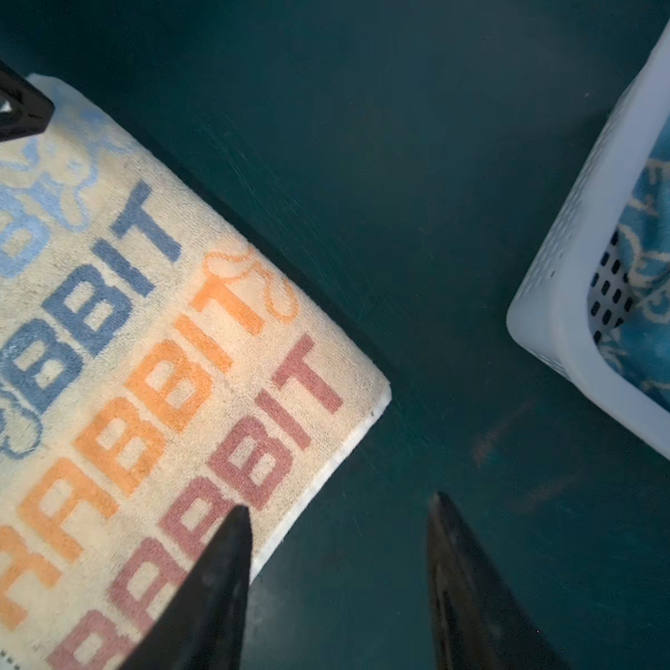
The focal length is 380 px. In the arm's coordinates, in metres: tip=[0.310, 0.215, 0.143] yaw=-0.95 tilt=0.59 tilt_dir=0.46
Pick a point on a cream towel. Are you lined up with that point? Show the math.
Cream towel: pixel (76, 347)
Going straight down, the gripper lands at: (295, 427)
Offset right in the picture ≈ -0.126 m
Offset up in the picture ≈ 0.044 m
Picture right, in the arm's axes = (cos(yaw), sin(yaw)) = (cos(-0.95), sin(-0.95)) = (0.582, -0.813)
Picture up, in the arm's axes = (-sin(yaw), cos(yaw)) = (0.813, 0.582)
Move = offset right × picture right + offset up × picture up = -0.126 × (0.582, -0.813) + 0.044 × (0.813, 0.582) = (-0.038, 0.128) m
Goal = tip + move = (0.310, 0.215) + (-0.038, 0.128) = (0.272, 0.343) m
Length of the move = √((-0.038)² + 0.128²) = 0.134 m
Lined up (within 0.02 m)? 0.134 ≥ 0.02, so no
